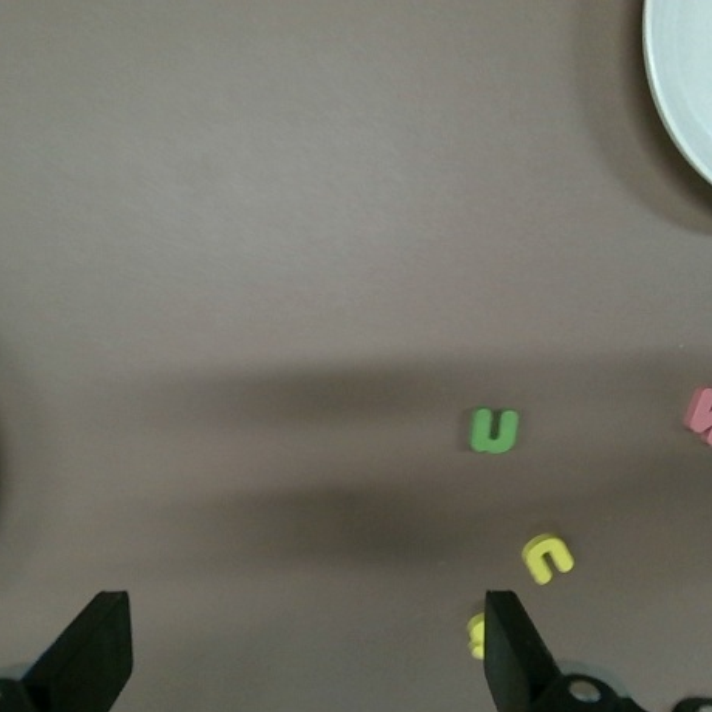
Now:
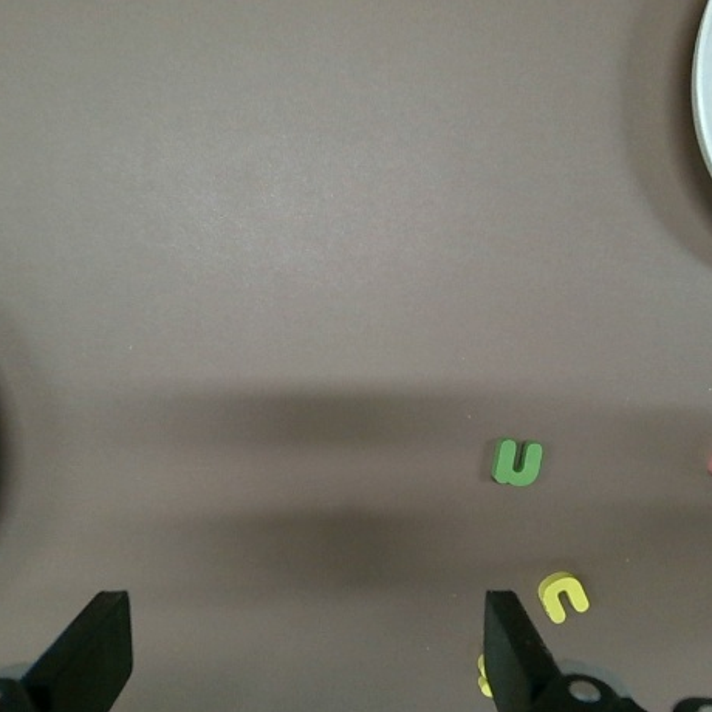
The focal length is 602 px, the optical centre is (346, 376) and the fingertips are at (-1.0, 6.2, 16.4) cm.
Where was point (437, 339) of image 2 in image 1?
[405, 314]
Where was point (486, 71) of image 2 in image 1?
[437, 43]
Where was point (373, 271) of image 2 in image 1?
[338, 251]
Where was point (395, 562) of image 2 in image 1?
[381, 535]
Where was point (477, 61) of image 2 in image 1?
[427, 33]
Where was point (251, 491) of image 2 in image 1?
[236, 474]
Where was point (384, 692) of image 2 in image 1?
[379, 660]
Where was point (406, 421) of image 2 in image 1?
[380, 397]
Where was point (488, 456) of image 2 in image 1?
[464, 426]
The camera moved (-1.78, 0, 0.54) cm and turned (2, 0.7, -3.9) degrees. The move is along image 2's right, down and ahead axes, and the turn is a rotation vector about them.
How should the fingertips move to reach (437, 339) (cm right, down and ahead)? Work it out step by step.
Match in image 1: (405, 314)
Lens distortion: small
Corrected for the turn = (405, 314) rotated by (-2, -0.7, 3.9) degrees = (401, 339)
Shift in x = 401 - 437 = -36 px
Pixels from centre = 401 - 346 = 55 px
Depth = (focal length * move right - pixels from centre * move ahead) / shift = (602 * (-1.78) - 55 * 0.54) / (-36) = (-1071.56 - 29.7) / (-36) = -1101.26 / (-36) = 30.6 cm
Right of the camera = (x - centre x) * depth / focal length = (437 - 346) * 30.6 / 602 = 4.6 cm
Down from the camera = (y - centre y) * depth / focal length = (339 - 376) * 30.6 / 602 = -1.9 cm
Offset = (right, down, depth) - fingertips = (4.6, -1.9, 30.6) - (-1.0, 6.2, 16.4) = (5.6, -8.1, 14.2) cm
Between the fingers? no
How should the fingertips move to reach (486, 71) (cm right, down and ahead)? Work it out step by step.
Match in image 1: (437, 43)
Lens distortion: small
Corrected for the turn = (437, 43) rotated by (-2, -0.7, 3.9) degrees = (449, 77)
Shift in x = 449 - 486 = -37 px
Pixels from centre = 449 - 346 = 103 px
Depth = (focal length * move right - pixels from centre * move ahead) / shift = (602 * (-1.78) - 103 * 0.54) / (-37) = (-1071.56 - 55.62) / (-37) = -1127.18 / (-37) = 30.5 cm
Right of the camera: about 7.2 cm
Down from the camera: about -15.6 cm
Offset = (right, down, depth) - fingertips = (7.2, -15.6, 30.5) - (-1.0, 6.2, 16.4) = (8.2, -21.8, 14.1) cm
Between the fingers? no
